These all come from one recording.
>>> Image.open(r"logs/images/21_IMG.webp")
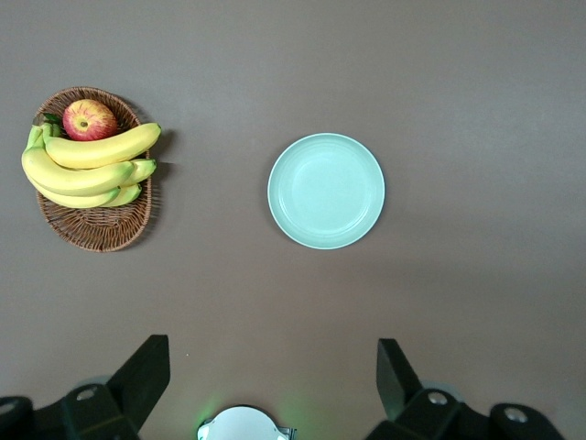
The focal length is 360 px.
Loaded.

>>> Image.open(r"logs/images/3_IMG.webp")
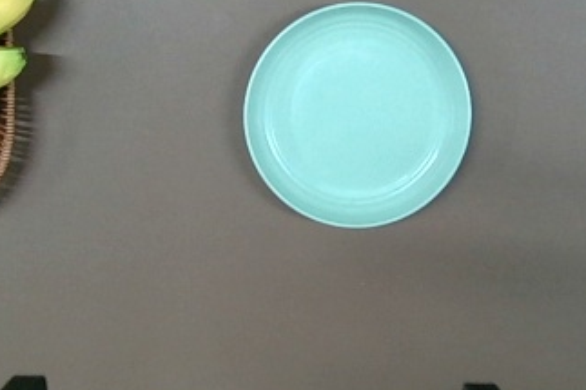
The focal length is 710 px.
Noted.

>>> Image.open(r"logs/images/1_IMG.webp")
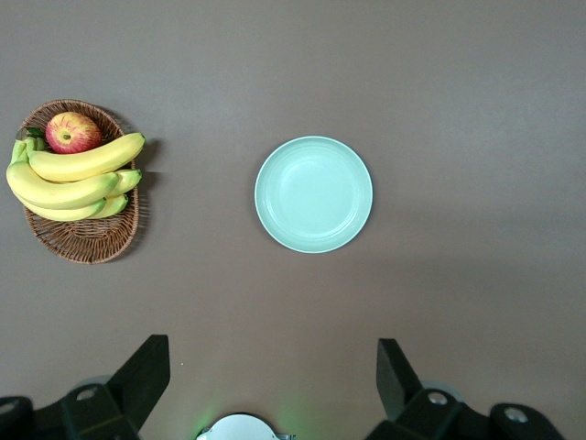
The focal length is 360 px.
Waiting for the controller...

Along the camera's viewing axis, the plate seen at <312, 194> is 62.0 cm out.
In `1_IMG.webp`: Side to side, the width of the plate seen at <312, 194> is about 20.1 cm.
